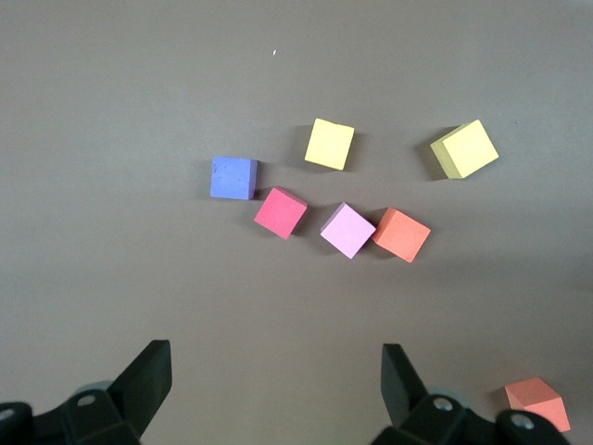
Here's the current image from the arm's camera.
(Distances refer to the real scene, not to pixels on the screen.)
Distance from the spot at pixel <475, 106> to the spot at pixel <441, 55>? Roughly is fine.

Approximately 0.10 metres.

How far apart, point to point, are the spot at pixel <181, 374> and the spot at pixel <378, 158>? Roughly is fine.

Approximately 0.52 metres.

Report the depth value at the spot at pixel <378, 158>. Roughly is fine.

Approximately 0.59 metres.

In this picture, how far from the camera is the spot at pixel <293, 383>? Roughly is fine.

Approximately 0.65 metres.

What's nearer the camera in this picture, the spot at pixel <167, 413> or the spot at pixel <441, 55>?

The spot at pixel <441, 55>.

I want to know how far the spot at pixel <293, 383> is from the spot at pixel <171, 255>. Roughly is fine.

Approximately 0.32 metres.

